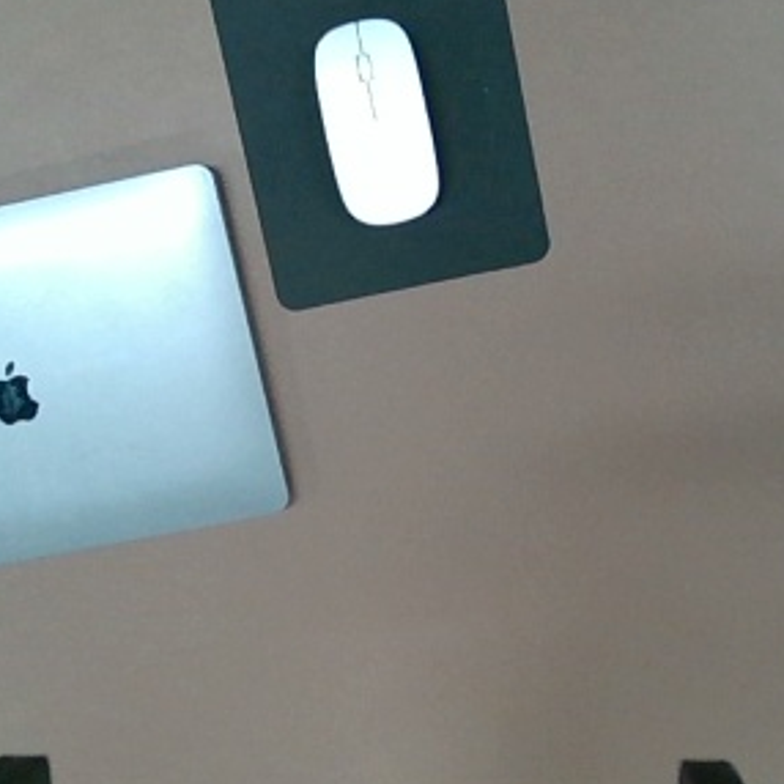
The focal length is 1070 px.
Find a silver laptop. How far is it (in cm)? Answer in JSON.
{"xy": [17, 382], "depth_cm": 63.6}
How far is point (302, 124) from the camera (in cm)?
61.3
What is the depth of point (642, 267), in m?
0.628
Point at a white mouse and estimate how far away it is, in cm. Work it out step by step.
Pixel: (363, 61)
Edges: (356, 23), (396, 222)
Size in the image = √((396 - 356)² + (222 - 23)²) = 203 px
Physical size ≈ 11.1 cm
Depth = focal length · physical size / size in the image = 1070 · 11.1 / 203 = 58.5 cm
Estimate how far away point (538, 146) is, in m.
0.615
